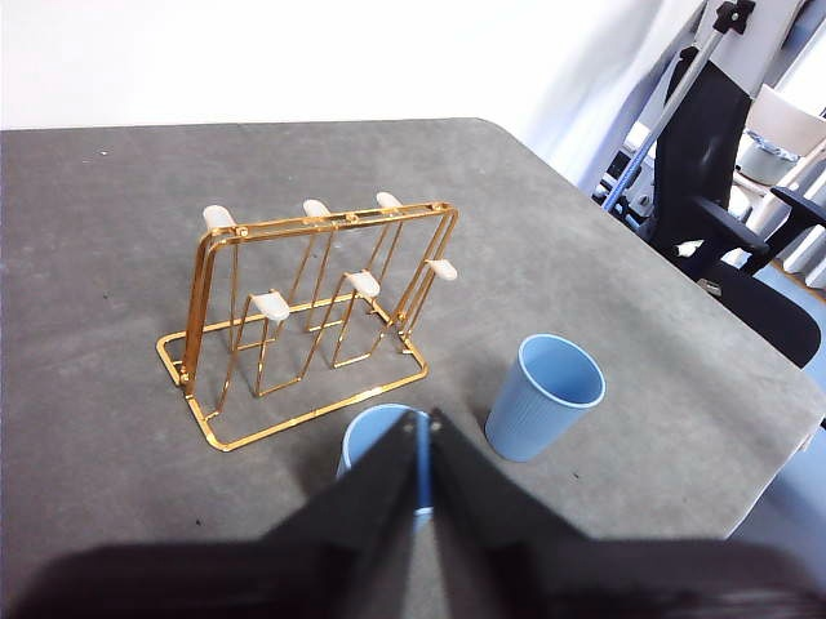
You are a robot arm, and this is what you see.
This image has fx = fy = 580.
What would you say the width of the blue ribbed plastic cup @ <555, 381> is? About 72 mm across.
